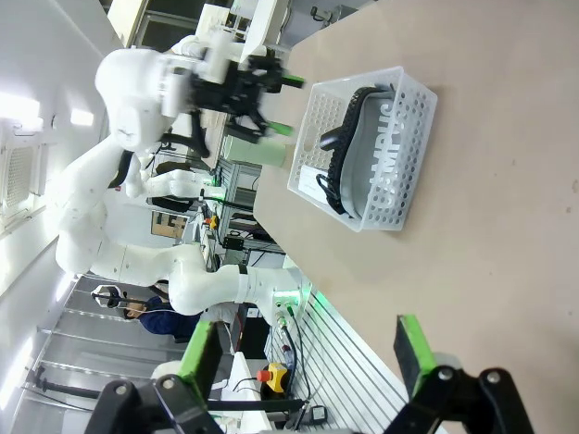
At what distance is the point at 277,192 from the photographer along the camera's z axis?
0.940 m

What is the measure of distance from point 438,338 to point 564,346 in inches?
6.23

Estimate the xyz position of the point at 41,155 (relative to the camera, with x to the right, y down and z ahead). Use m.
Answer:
(-2.275, -0.578, 2.443)

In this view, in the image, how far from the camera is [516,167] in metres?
0.281

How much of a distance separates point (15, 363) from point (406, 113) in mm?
3596

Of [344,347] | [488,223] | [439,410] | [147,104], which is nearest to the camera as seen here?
[439,410]

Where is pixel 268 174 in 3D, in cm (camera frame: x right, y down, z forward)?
(-6.8, -13.6, 105.9)

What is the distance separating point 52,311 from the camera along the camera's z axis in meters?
3.214

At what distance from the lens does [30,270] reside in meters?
2.558

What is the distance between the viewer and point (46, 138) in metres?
2.556

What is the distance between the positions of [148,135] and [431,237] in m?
0.457

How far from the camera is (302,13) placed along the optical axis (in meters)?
2.995

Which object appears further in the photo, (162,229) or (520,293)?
(162,229)

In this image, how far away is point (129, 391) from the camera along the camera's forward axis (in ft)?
0.330

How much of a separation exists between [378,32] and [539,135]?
0.420 metres

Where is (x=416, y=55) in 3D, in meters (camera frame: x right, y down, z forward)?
(0.196, -0.252, 0.453)

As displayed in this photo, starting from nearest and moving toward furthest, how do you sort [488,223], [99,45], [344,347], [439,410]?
1. [439,410]
2. [488,223]
3. [344,347]
4. [99,45]

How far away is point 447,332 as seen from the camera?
13.06 inches

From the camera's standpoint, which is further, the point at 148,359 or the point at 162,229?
the point at 162,229

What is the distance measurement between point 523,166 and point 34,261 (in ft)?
12.210

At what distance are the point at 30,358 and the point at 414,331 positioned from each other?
3949 mm

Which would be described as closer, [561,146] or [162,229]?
[561,146]

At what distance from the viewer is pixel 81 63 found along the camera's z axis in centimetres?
285.3
